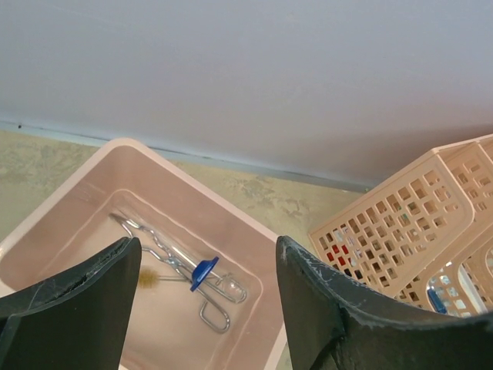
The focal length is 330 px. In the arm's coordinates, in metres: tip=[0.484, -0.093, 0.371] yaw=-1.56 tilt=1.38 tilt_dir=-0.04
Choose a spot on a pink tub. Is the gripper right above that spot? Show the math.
Pink tub: pixel (47, 206)
Going straight down, the gripper lands at: (140, 338)
Offset right in the image ≈ -0.118 m
Offset up in the image ≈ 0.100 m
Image right, in the arm's axes = (cos(yaw), sin(yaw)) = (cos(-1.56), sin(-1.56)) = (0.011, -1.000)
Image up, in the arm's axes = (-sin(yaw), cos(yaw)) = (1.000, 0.011)
Move = offset right * image right + offset up * image up = -0.118 * (0.011, -1.000) + 0.100 * (1.000, 0.011) = (0.099, 0.119) m
Target = tip + move = (0.484, -0.093) + (0.099, 0.119) = (0.583, 0.026) m
Length of the move = sqrt(0.099^2 + 0.119^2) = 0.155 m
Lined up (within 0.02 m)? 0.155 >= 0.02, so no
